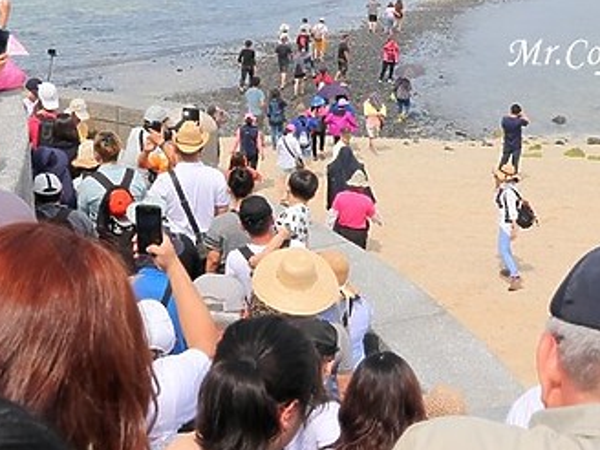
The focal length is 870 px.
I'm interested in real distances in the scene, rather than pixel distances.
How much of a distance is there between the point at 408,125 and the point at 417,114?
140 centimetres

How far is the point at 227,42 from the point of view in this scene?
39.6 m

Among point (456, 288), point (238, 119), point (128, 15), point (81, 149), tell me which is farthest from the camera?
point (128, 15)

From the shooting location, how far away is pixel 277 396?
9.59ft

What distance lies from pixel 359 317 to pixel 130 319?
4.03 meters

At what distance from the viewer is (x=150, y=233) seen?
3625 millimetres

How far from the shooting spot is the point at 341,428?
3.76 meters

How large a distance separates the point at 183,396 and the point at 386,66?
28.0m

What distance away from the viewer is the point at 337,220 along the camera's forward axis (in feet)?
33.4

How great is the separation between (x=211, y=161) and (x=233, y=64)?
84.3 feet

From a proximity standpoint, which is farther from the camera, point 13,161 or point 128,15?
point 128,15

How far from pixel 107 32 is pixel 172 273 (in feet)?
135

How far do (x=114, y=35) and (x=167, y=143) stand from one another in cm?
3584

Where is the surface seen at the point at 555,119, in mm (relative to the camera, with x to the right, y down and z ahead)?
(7716, -3268, 27941)

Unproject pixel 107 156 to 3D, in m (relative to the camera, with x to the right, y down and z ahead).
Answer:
(-1.46, -0.52, 6.50)

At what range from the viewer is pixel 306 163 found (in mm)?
19893

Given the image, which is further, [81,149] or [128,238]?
[81,149]

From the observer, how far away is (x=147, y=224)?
11.8ft

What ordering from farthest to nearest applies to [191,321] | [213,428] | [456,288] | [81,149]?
[456,288] → [81,149] → [191,321] → [213,428]

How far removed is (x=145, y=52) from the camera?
1481 inches

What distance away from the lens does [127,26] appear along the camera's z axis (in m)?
44.0

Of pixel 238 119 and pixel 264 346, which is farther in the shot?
pixel 238 119

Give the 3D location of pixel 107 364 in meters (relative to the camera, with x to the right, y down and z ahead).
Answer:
(-0.37, 0.27, 1.67)
